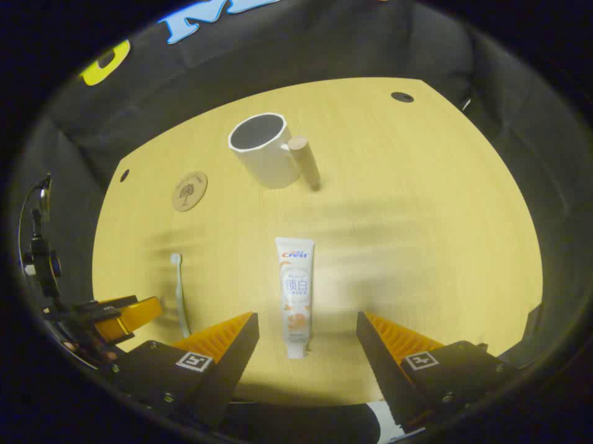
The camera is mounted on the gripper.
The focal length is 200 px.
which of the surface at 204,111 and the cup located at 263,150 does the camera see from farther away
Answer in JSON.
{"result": "surface at 204,111"}
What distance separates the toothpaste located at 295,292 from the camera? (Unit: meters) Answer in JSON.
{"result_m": 0.214}
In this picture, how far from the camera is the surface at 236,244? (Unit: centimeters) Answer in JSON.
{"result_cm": 27.8}
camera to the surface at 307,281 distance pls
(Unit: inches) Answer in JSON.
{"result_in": 8.8}
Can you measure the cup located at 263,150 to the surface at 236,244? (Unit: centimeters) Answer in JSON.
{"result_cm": 15.3}
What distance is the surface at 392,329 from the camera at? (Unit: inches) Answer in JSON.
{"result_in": 3.9}
